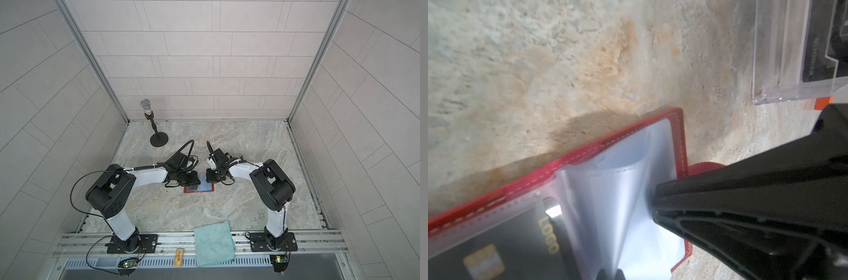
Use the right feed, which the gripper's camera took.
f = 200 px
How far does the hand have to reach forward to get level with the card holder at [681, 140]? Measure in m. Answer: 0.056 m.
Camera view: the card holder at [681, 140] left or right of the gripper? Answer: Right.
